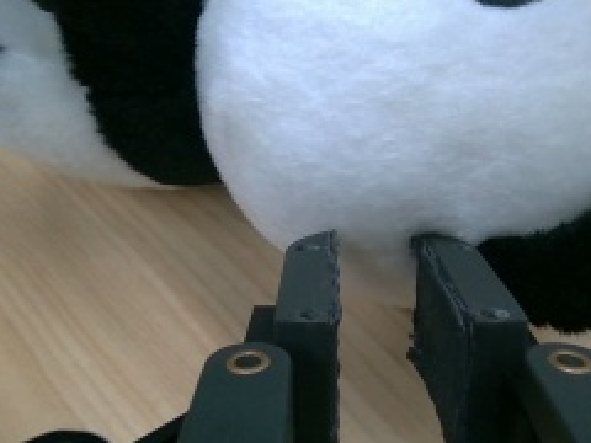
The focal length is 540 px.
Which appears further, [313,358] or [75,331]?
[75,331]

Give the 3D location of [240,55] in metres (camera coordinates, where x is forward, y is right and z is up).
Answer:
(0.103, -0.010, 0.031)

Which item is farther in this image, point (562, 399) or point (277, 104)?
point (277, 104)

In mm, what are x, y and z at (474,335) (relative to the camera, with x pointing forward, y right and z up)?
(69, 24, -15)

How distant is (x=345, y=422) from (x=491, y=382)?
8.0cm

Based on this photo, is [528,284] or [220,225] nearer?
[528,284]

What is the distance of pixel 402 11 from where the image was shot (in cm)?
8.9

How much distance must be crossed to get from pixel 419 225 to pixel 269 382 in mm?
41

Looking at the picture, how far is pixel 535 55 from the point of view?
88mm

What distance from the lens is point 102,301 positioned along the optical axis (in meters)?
0.179

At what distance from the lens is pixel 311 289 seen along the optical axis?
7.9 centimetres

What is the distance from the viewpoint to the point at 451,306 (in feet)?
0.243

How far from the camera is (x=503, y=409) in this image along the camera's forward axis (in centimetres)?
7.2

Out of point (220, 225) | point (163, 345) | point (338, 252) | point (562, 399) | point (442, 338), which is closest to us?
point (562, 399)

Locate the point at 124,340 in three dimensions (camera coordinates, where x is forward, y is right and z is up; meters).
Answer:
(0.169, -0.053, -0.037)

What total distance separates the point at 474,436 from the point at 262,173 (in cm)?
6.4

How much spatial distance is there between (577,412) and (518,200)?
0.166ft

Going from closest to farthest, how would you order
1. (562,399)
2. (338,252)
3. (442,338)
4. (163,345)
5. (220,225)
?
1. (562,399)
2. (442,338)
3. (338,252)
4. (163,345)
5. (220,225)

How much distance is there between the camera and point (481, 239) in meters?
0.093

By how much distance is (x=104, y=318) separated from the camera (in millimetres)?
175

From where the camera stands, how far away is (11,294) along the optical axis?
187mm

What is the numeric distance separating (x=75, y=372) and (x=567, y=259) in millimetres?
141

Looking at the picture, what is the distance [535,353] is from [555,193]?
0.041m
